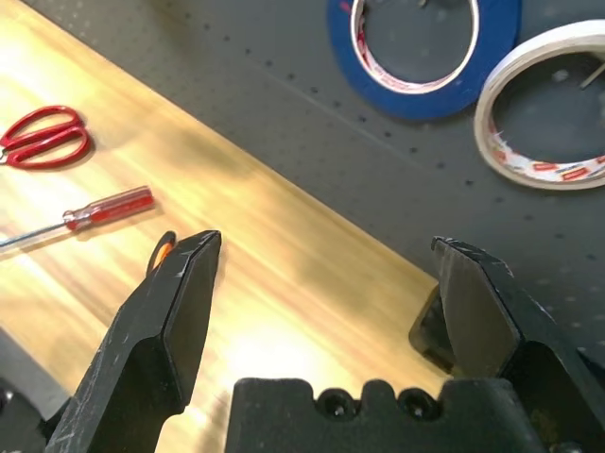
> I'm trying to tell which is farther from the camera, point (374,316) or point (27,380).
Point (374,316) is deeper.
> How far off is point (391,334) from whoever took this picture?
I'd estimate 36.8 centimeters.
> More than 70 centimeters between the camera and point (341,238)? (yes/no)
No.
> Do you think point (138,202) or point (231,370) is closer to the camera?
Should be point (231,370).
